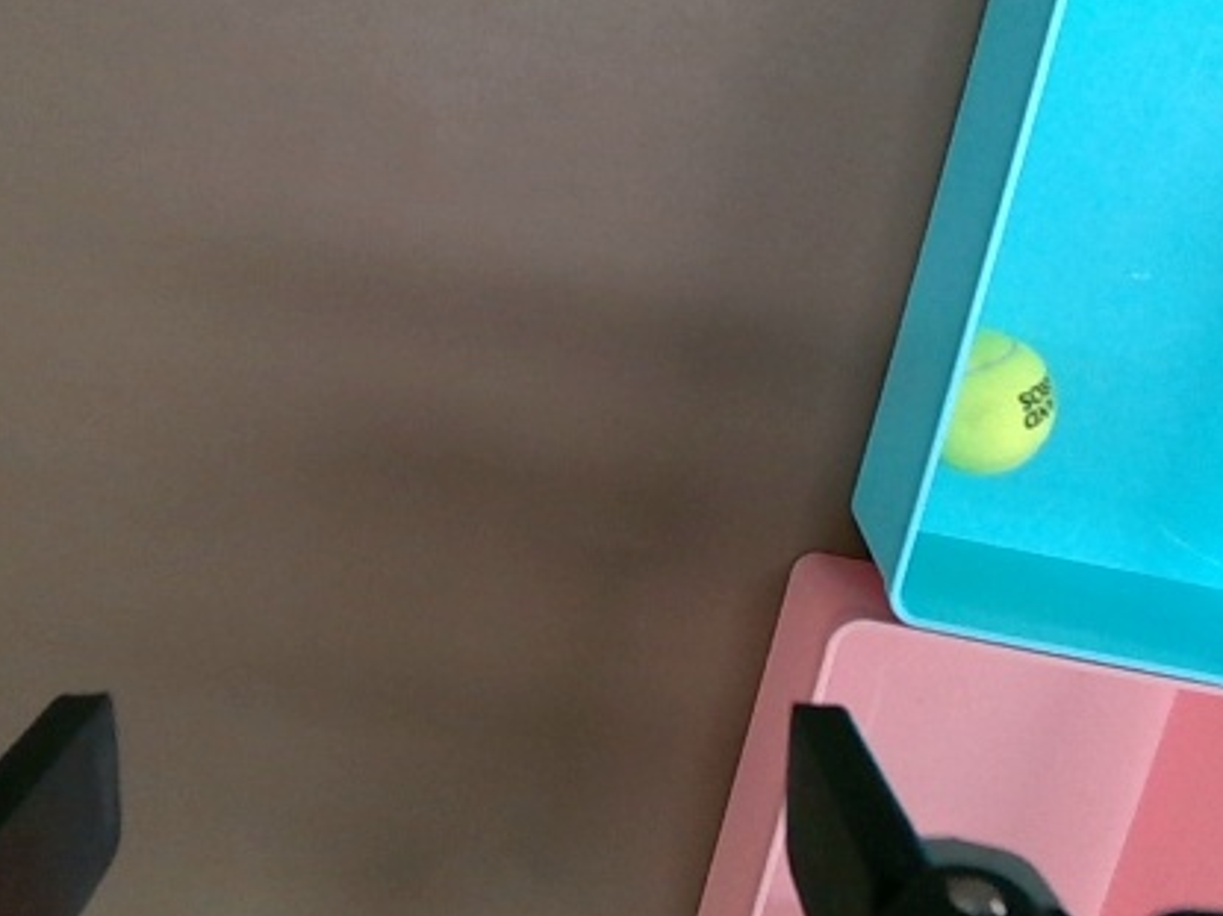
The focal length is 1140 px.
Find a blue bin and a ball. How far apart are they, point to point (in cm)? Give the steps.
Blue bin: at (1209, 192), depth ≈ 55.3 cm
Ball: at (1006, 399), depth ≈ 52.4 cm
Offset across the image ≈ 15.0 cm
Depth offset = 55.3 − 52.4 = 2.9 cm
Distance = √(offset across the image² + depth offset²) = √(15.0² + 2.9²) = 15.3 cm
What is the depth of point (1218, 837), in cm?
55.8
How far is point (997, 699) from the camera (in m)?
0.599
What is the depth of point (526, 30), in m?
0.536
